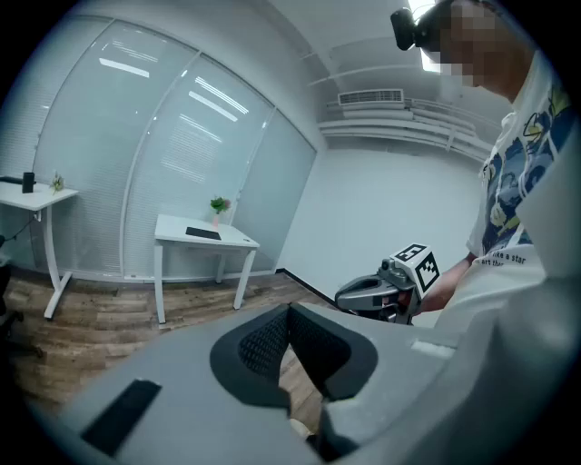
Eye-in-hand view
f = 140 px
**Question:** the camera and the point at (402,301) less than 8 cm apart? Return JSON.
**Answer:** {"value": false}

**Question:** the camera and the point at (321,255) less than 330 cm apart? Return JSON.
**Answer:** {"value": true}

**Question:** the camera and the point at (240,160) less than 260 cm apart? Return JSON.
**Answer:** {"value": true}

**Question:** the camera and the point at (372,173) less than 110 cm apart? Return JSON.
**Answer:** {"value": false}

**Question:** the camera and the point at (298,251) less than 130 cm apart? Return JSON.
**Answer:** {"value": false}

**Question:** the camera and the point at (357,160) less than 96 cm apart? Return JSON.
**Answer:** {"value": false}

